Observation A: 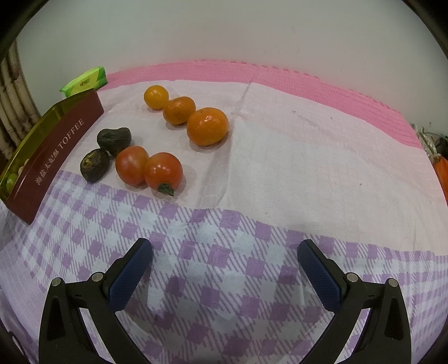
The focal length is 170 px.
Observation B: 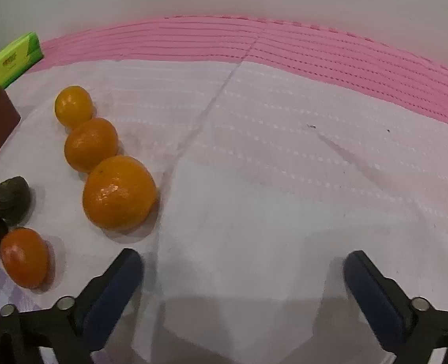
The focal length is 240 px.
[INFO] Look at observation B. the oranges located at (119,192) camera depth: 11.2 centimetres
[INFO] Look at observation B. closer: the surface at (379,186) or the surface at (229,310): The surface at (229,310)
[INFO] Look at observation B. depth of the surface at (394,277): 10.5 centimetres
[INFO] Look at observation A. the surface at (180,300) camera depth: 9.1 centimetres
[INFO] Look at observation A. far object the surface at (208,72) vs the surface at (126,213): The surface at (208,72)
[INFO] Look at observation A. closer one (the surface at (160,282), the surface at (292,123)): The surface at (160,282)
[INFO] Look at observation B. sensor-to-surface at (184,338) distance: 9.6 centimetres
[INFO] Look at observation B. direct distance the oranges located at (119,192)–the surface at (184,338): 7.6 centimetres
